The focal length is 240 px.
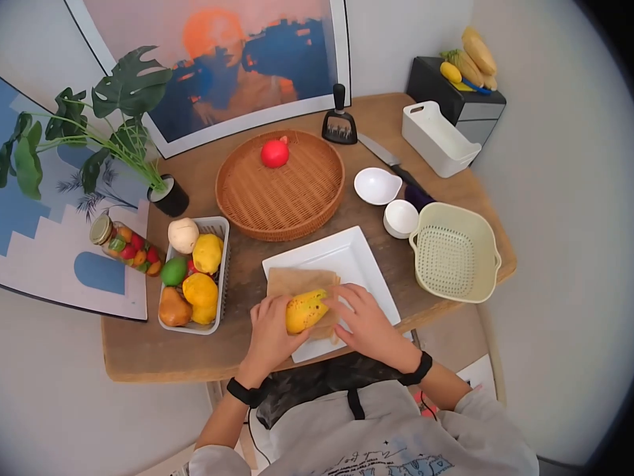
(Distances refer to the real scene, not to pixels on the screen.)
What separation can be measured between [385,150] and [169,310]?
27.22 inches

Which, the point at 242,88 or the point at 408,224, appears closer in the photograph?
the point at 408,224

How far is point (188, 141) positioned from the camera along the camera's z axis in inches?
27.71

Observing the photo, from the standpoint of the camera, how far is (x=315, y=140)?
68.3cm

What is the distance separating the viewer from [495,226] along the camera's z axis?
22.52 inches

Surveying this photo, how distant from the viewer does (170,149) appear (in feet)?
2.30

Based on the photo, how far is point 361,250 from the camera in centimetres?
53.5

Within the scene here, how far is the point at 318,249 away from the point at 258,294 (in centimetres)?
17.0

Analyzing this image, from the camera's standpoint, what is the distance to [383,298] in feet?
1.63

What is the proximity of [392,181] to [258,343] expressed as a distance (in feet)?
1.59

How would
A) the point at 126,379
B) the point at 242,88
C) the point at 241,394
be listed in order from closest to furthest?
the point at 241,394 → the point at 126,379 → the point at 242,88

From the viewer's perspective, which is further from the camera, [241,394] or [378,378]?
[378,378]

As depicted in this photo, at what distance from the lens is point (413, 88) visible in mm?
731

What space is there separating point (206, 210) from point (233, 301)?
0.29m

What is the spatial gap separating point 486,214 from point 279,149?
64.0 centimetres

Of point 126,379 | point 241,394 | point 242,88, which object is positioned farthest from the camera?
point 242,88

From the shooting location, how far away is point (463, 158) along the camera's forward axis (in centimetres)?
57.6

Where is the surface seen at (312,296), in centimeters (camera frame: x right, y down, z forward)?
(-0.6, 10.9, 44.8)

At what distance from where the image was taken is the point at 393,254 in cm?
55.3

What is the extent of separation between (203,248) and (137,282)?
0.888 feet

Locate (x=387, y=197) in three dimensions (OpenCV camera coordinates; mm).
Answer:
(176, -99, 577)

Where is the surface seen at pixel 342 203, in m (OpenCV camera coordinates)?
(0.065, -0.086, 0.611)
